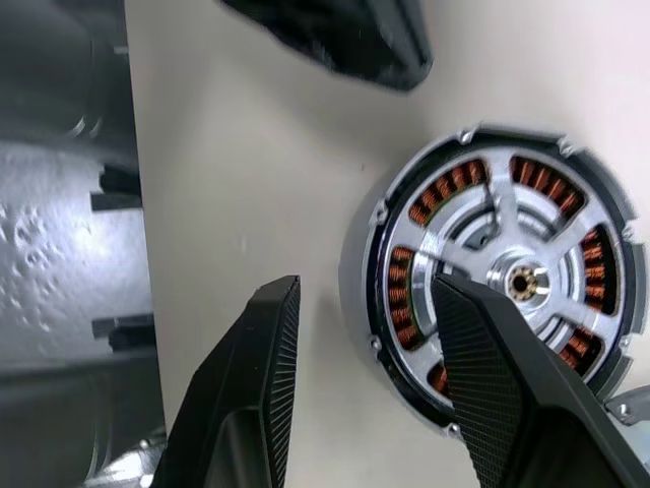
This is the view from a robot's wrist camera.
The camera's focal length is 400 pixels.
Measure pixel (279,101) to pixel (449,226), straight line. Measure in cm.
about 6.8 cm
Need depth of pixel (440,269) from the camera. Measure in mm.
about 125 mm
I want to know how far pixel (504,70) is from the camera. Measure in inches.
about 5.6 in
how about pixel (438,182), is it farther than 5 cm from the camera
yes
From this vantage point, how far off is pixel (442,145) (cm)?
about 12.9 cm
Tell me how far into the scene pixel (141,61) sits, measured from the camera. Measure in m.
about 0.127 m
